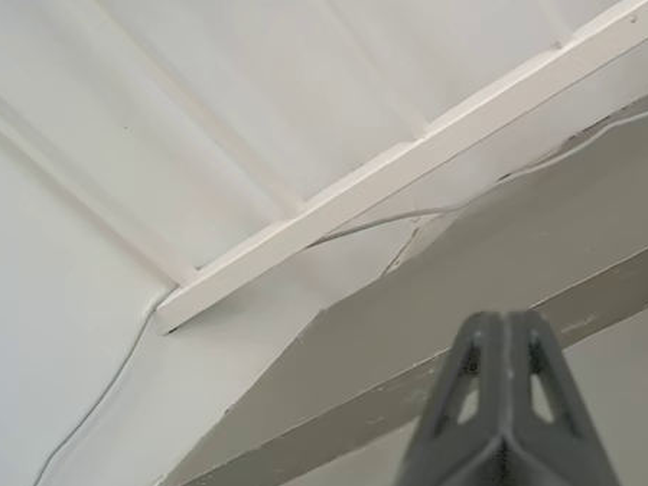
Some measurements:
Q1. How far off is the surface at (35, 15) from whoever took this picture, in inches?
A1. roughly 36.9 in

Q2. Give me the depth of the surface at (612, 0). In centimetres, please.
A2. roughly 90.4 cm

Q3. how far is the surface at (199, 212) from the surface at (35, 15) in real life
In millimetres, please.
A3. roughly 303 mm

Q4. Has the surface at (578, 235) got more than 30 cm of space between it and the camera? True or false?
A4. true

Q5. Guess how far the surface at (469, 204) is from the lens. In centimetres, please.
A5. roughly 102.4 cm

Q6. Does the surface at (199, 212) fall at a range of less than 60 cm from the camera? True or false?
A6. false

